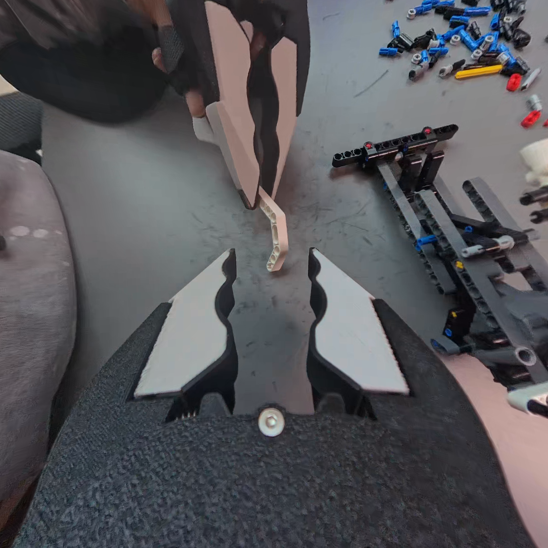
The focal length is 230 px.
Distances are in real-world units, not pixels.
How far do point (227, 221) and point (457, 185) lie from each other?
0.189 m

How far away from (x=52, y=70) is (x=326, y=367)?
1.121 feet

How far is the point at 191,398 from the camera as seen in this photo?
0.064 meters

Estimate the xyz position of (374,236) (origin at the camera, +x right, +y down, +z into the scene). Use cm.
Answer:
(7.8, -2.9, 18.0)

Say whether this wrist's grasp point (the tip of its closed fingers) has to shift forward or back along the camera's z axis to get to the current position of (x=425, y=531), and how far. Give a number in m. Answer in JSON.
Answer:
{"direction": "back", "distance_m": 0.115}

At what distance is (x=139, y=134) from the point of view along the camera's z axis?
21.4 cm

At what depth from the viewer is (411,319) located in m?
0.164

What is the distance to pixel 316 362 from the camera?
0.071 m

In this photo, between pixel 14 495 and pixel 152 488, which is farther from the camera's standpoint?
pixel 14 495

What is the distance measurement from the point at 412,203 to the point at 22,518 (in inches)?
13.55

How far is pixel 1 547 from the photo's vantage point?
0.137 m

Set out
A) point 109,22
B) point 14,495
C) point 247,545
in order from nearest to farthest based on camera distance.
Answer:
point 247,545, point 14,495, point 109,22

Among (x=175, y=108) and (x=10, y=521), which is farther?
(x=175, y=108)

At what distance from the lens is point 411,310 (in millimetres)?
166

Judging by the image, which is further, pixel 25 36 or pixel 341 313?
pixel 25 36

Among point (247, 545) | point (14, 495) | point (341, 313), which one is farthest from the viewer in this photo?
point (14, 495)

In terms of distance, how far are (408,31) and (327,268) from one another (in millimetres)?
283

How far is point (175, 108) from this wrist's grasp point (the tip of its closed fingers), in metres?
0.185

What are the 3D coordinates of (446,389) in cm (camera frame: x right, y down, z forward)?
(4.7, 3.1, 6.2)

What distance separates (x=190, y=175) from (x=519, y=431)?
299mm

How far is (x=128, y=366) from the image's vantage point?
0.221 feet

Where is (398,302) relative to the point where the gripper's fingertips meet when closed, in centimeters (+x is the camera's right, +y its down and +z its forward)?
(9.0, 3.5, 1.5)

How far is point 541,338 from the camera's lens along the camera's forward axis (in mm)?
107

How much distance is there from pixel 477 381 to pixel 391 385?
0.466 ft

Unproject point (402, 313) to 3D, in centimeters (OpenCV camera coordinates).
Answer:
(9.3, 2.8, 16.5)

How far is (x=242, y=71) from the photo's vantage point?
13.1 cm

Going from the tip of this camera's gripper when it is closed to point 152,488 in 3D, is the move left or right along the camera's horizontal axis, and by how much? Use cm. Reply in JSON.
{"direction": "left", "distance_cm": 2.2}
